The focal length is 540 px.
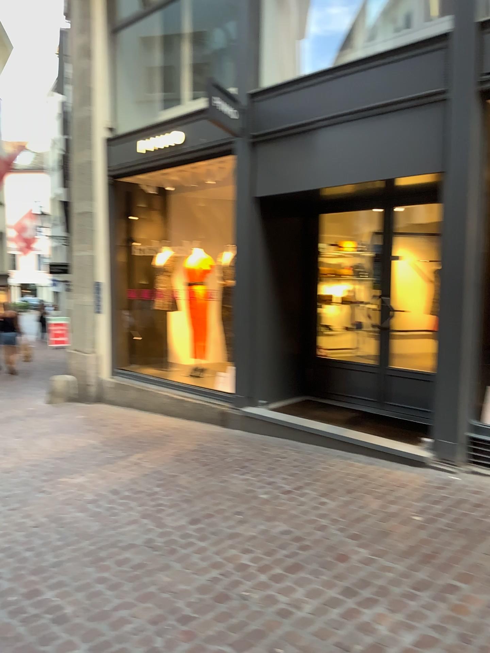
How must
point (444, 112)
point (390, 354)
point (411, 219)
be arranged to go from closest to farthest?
1. point (444, 112)
2. point (411, 219)
3. point (390, 354)

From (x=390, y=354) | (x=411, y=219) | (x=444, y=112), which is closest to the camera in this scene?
(x=444, y=112)

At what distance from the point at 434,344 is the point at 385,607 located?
224cm

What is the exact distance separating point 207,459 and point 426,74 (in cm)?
356

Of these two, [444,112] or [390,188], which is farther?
[390,188]

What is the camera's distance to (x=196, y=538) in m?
3.17

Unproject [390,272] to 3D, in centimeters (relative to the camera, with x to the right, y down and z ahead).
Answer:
(122, -39, 453)

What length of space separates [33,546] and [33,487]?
1.05 metres

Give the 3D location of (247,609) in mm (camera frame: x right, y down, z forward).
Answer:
(16, 1305, 2443)

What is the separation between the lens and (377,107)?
4.48 m

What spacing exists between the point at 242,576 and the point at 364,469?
5.75 ft

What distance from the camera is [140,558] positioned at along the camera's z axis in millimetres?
2947

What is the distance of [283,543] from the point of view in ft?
10.00

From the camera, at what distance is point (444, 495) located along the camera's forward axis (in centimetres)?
363

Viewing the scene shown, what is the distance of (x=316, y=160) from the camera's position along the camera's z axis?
16.3 feet

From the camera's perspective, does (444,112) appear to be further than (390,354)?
No

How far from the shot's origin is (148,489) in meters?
3.99

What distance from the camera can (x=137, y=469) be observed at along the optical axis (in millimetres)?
4457

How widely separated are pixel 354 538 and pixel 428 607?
72 cm

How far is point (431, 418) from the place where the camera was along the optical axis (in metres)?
4.28

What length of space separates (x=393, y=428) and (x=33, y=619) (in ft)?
10.8

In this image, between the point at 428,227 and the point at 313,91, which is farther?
the point at 313,91

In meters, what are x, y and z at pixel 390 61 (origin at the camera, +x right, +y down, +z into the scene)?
(1.18, -2.08, 4.37)
